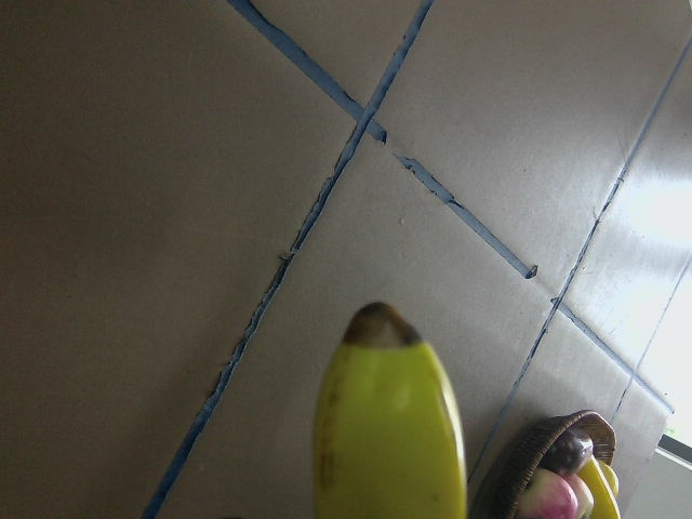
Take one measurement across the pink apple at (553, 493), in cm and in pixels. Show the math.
Real size ~ 6.4 cm
Edge pixels: (521, 493), (574, 493)
Apparent size = 574 - 521 = 53 px
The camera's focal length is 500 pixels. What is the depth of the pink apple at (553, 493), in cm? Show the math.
Depth = focal length * real size / apparent size = 500 * 6.4 / 53 = 60.4 cm
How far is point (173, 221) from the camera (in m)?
0.284
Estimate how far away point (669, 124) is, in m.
0.679
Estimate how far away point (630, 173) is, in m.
0.645
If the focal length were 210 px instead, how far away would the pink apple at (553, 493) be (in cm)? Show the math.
Depth = focal length * real size / apparent size = 210 * 6.4 / 53 = 25.4 cm
